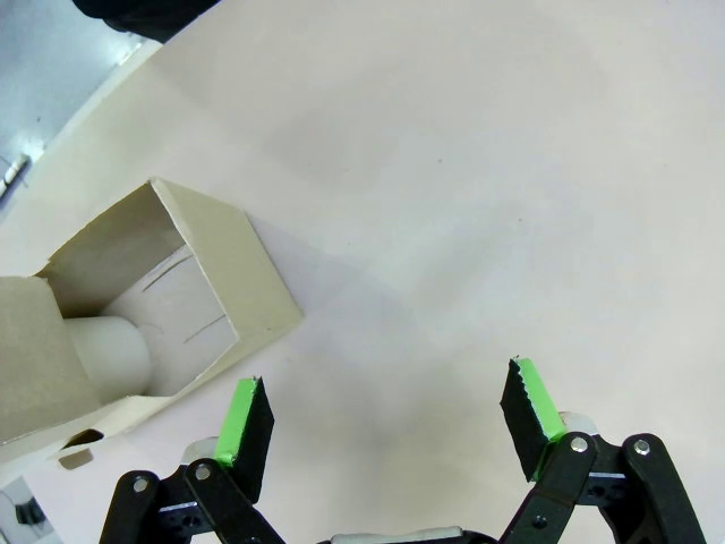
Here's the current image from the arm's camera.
The distance between the lens and the spot at column 168, row 246 is 24.7 cm.
Between the spot at column 338, row 292 and the small brown cardboard carrier at column 216, row 285, the more distant from the lens is the spot at column 338, row 292.
The distance from the camera to the spot at column 44, row 425 is 12.3 cm.
The estimated distance from the spot at column 168, row 246 to the small brown cardboard carrier at column 216, row 285 is 11.2 cm.
A straight line from the spot at column 563, row 210 to the spot at column 515, row 383 would be 14.6 cm long.
The z-distance from the camera to the spot at column 435, row 381 is 23.3 cm.
The real-world distance between the spot at column 338, row 292 and the spot at column 291, row 229 is approximately 4.9 cm.
